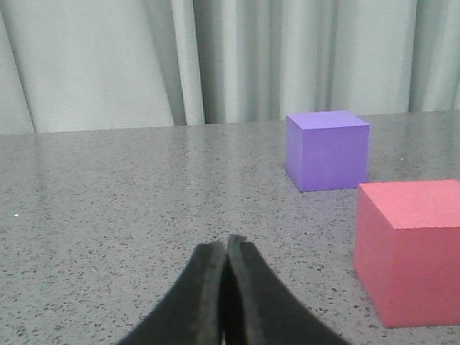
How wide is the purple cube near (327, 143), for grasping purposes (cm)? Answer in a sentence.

Width-wise, the purple cube near (327, 143) comes in at 8.0 cm.

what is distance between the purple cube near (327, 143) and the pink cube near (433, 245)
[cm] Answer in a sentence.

The estimated distance from the pink cube near (433, 245) to the purple cube near (327, 143) is 18.5 cm.

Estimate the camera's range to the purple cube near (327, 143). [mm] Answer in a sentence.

The z-distance from the camera to the purple cube near (327, 143) is 397 mm.

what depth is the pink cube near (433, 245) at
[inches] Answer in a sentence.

The pink cube near (433, 245) lies at roughly 8.7 in from the camera.

